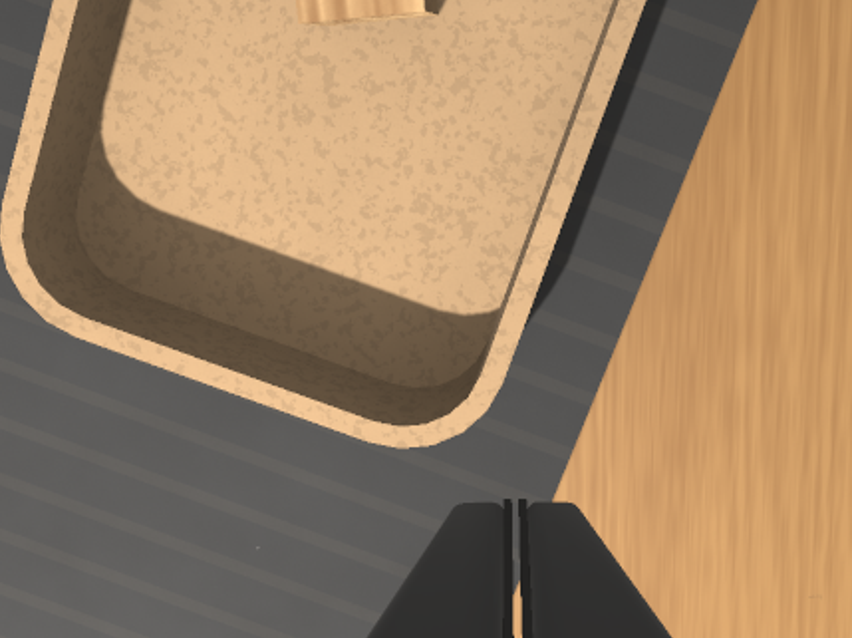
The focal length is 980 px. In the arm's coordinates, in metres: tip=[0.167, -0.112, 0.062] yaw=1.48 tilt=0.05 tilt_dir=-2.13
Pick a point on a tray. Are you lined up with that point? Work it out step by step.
Tray: at (364, 142)
Going straight down, the gripper lands at: (532, 270)
Error right in the image ≈ -0.054 m
Error up in the image ≈ 0.035 m
Image right, in the arm's axes = (cos(yaw), sin(yaw)) = (cos(1.48), sin(1.48)) = (0.091, 0.996)
Image up, in the arm's axes = (-sin(yaw), cos(yaw)) = (-0.996, 0.091)
Move = error right × image right + error up × image up = -0.054 × (0.091, 0.996) + 0.035 × (-0.996, 0.091) = (-0.040, -0.051) m
Target = tip + move = (0.167, -0.112) + (-0.040, -0.051) = (0.127, -0.163) m
Length of the move = √((-0.040)² + (-0.051)²) = 0.065 m
Lined up (within 0.02 m)? 0.065 ≥ 0.02, so no
